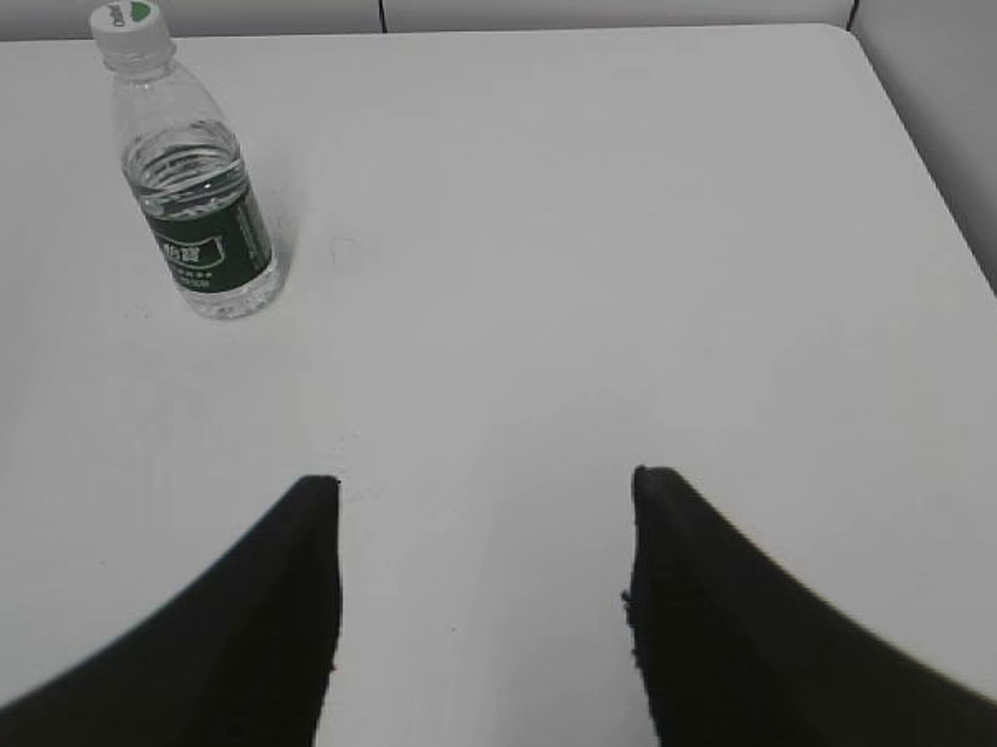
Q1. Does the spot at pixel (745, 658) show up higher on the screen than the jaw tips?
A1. No.

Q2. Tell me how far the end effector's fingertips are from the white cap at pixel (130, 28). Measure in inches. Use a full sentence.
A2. Measured at the fingertips, my distance to the white cap at pixel (130, 28) is 11.8 in.

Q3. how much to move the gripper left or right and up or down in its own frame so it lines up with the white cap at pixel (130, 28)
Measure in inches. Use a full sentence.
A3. The sideways and vertical offset from the gripper's axis to the white cap at pixel (130, 28) is 5.4 in left and 2.4 in up.

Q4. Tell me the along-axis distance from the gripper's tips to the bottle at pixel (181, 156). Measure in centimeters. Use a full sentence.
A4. Looking down the gripper's axis, the fingertips are behind the bottle at pixel (181, 156) by 27.5 cm.

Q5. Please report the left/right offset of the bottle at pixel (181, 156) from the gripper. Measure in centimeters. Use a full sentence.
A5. The side-to-side move that centers the gripper on the bottle at pixel (181, 156) is 13.2 cm left.

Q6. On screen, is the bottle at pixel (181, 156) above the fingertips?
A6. Yes.

